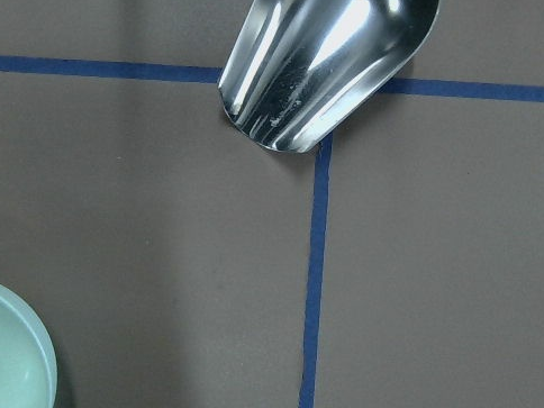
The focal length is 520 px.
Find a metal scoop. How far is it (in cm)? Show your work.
Pixel: (344, 10)
Endpoints: (254, 1), (400, 67)
Span in pixels = √((400 − 254)² + (67 − 1)²) = 160 px
Real span ≈ 9.5 cm
Distance = focal length × real span / span in pixels = 520 × 9.5 / 160 = 30.9 cm
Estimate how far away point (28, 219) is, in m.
0.34
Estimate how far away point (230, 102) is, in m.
0.33
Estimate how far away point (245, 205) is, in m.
0.34
